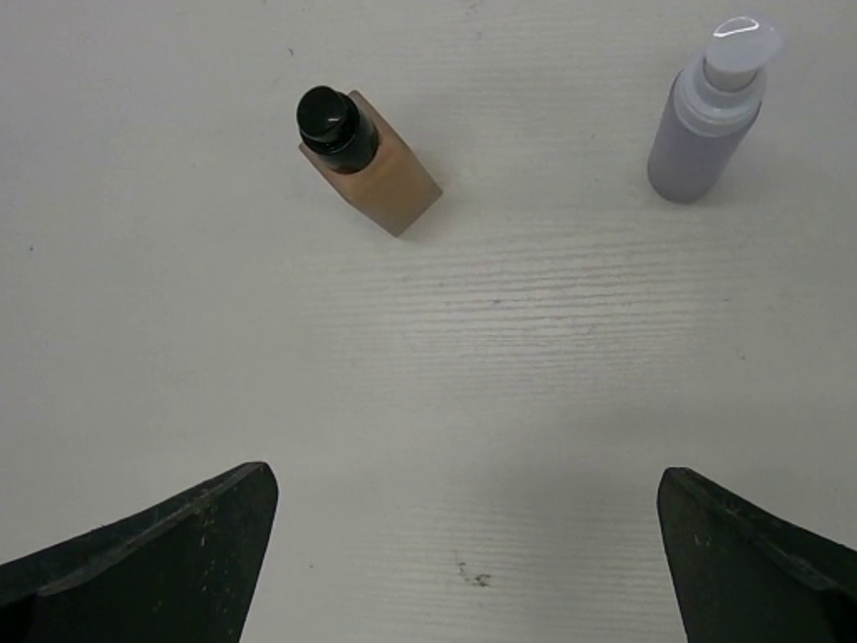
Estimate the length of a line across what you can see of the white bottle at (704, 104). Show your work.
True size ~ 2.8 cm
Endpoints: (671, 88), (749, 127)
Apparent size = sqrt((749 - 671)**2 + (127 - 88)**2) = 87 px
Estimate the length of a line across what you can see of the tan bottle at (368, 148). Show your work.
True size ~ 2.9 cm
Endpoints: (332, 183), (391, 128)
Apparent size = sqrt((391 - 332)**2 + (183 - 128)**2) = 81 px
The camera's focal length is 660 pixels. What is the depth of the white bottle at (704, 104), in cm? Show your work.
Distance = focal length * true size / apparent size = 660 * 2.8 / 87 = 21.2 cm
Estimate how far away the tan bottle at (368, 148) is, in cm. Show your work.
Distance = focal length * true size / apparent size = 660 * 2.9 / 81 = 23.6 cm
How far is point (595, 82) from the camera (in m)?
0.291
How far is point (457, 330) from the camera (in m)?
0.303
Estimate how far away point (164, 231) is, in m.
0.322
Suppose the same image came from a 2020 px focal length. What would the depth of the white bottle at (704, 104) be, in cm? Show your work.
Distance = focal length * true size / apparent size = 2020 * 2.8 / 87 = 65.0 cm
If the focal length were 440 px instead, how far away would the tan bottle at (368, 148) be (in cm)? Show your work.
Distance = focal length * true size / apparent size = 440 * 2.9 / 81 = 15.8 cm
